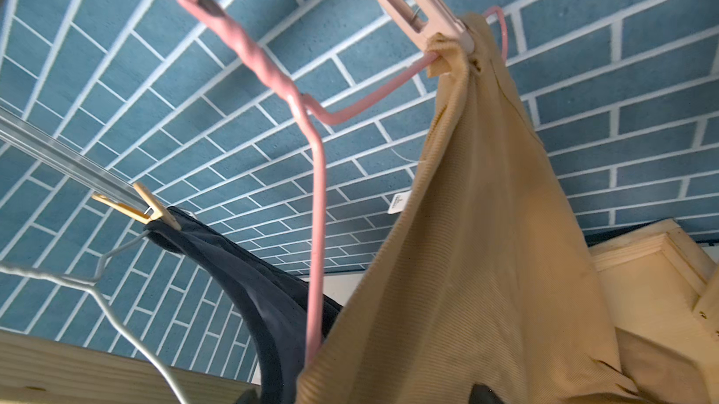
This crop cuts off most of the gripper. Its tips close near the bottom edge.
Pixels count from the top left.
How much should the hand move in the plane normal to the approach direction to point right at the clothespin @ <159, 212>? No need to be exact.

0.21 meters left, then 0.03 meters down

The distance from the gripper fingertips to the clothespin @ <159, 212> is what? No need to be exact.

0.30 meters

